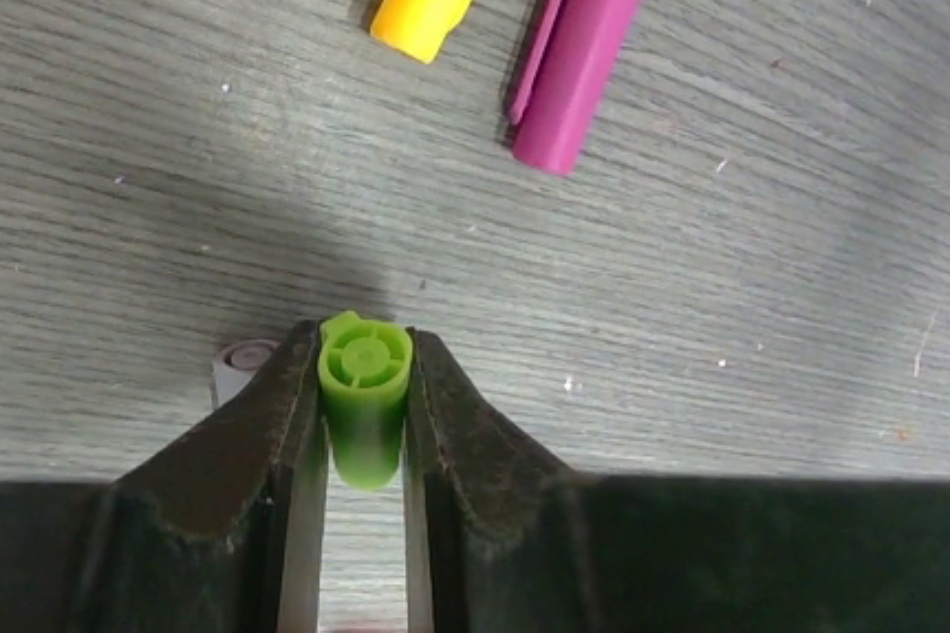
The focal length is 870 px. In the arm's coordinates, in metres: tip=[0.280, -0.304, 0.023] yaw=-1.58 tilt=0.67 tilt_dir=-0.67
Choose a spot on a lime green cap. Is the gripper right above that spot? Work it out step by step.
Lime green cap: pixel (364, 360)
Where the gripper would land: (343, 329)
Gap right in the picture ≈ -0.011 m (measured in the arm's xy plane; from this camera angle, the point appears right of the landing spot)
Gap up in the picture ≈ 0.012 m (measured in the arm's xy plane; from this camera angle, the point appears below the landing spot)
Picture right, in the arm's axes = (cos(yaw), sin(yaw)) = (cos(-1.58), sin(-1.58)) = (-0.009, -1.000)
Picture up, in the arm's axes = (-sin(yaw), cos(yaw)) = (1.000, -0.009)
Move = gap right * picture right + gap up * picture up = -0.011 * (-0.009, -1.000) + 0.012 * (1.000, -0.009) = (0.012, 0.011) m
Goal = tip + move = (0.280, -0.304) + (0.012, 0.011) = (0.292, -0.293) m
Length of the move = sqrt(0.012^2 + 0.011^2) = 0.016 m
Lined up (within 0.02 m)? 0.016 < 0.02, so yes
